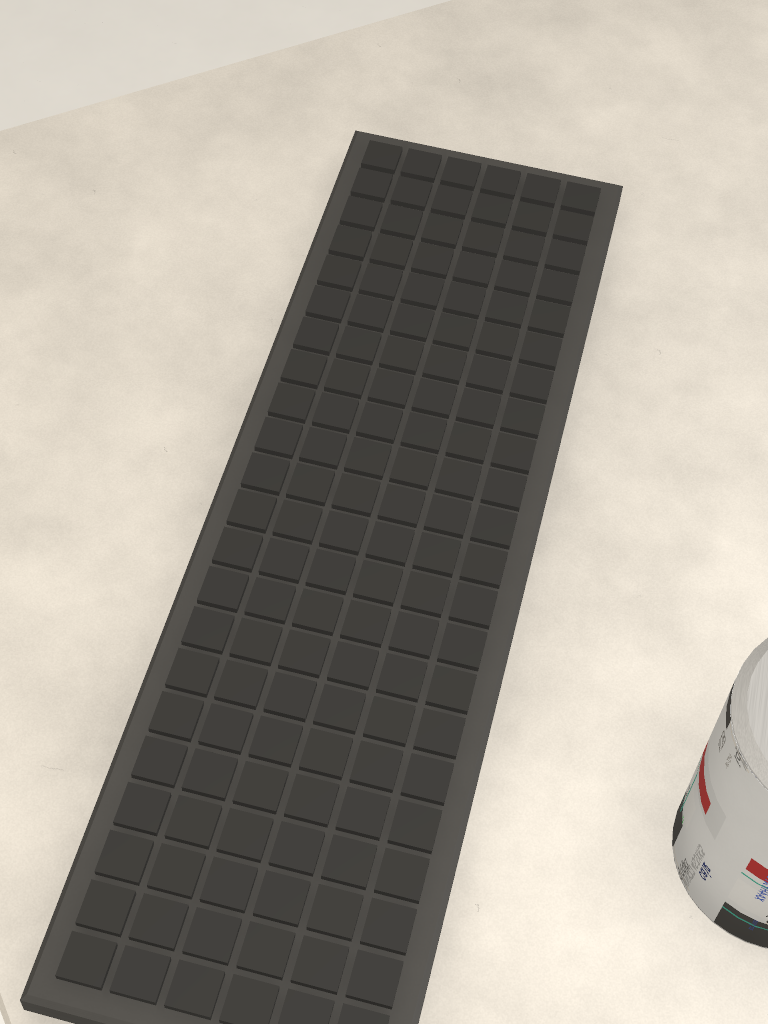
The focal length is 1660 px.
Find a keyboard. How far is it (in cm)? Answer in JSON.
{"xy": [342, 615], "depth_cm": 64.0}
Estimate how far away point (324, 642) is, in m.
0.630
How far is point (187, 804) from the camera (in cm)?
59.0
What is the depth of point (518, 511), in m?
0.671
